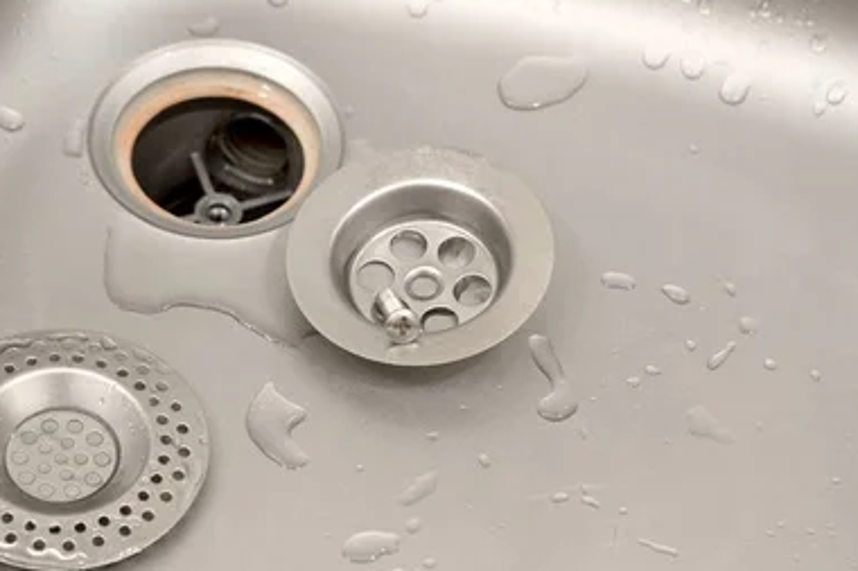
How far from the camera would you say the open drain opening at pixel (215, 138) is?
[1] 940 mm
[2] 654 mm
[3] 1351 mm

[2] 654 mm

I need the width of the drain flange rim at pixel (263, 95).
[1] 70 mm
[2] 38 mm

[1] 70 mm

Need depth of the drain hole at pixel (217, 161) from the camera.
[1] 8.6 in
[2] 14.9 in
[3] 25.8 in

[3] 25.8 in

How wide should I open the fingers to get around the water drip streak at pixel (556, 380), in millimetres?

10 mm.

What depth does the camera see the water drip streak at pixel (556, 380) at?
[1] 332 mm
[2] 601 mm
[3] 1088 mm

[2] 601 mm

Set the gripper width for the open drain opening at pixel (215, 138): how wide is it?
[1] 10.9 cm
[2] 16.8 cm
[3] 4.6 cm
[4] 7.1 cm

[4] 7.1 cm

